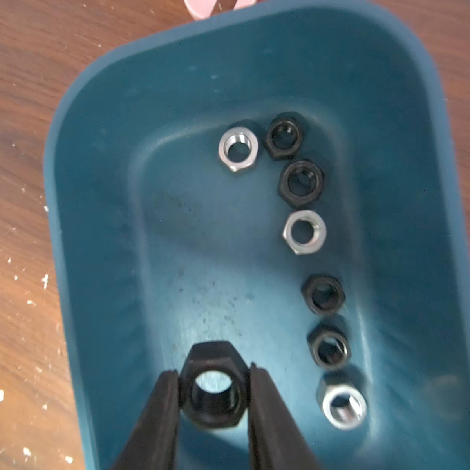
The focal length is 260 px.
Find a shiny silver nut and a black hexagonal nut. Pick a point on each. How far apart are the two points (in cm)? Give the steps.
Shiny silver nut: pixel (238, 134), depth ≈ 16.2 cm
Black hexagonal nut: pixel (322, 289), depth ≈ 16.0 cm
Offset across the image ≈ 10.2 cm
Depth offset = 16.2 − 16.0 = 0.2 cm
Total distance = √(offset across the image² + depth offset²) = √(10.2² + 0.2²) = 10.2 cm
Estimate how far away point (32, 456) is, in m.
0.197
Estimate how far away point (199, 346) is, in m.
0.105
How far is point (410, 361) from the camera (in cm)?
13.0
